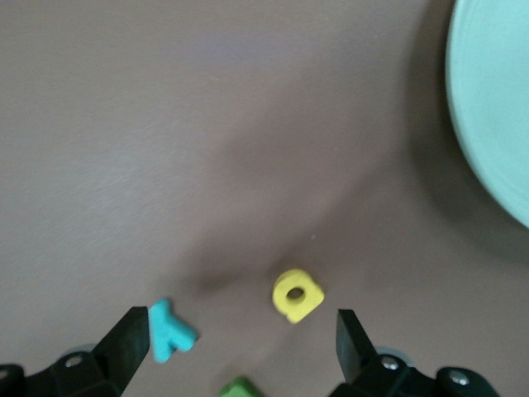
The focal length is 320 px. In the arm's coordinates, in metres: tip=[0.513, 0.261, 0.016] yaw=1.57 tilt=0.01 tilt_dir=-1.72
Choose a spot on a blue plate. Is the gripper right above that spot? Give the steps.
Blue plate: pixel (488, 54)
Going straight down, the gripper lands at: (248, 298)
Error right in the image ≈ 0.127 m
Error up in the image ≈ 0.133 m
Image right, in the arm's axes = (cos(yaw), sin(yaw)) = (cos(1.57), sin(1.57)) = (0.001, 1.000)
Image up, in the arm's axes = (-sin(yaw), cos(yaw)) = (-1.000, 0.001)
Move = error right * image right + error up * image up = 0.127 * (0.001, 1.000) + 0.133 * (-1.000, 0.001) = (-0.133, 0.127) m
Goal = tip + move = (0.513, 0.261) + (-0.133, 0.127) = (0.380, 0.388) m
Distance to move = sqrt((-0.133)^2 + 0.127^2) = 0.184 m
Lined up (within 0.02 m)? 0.184 >= 0.02, so no
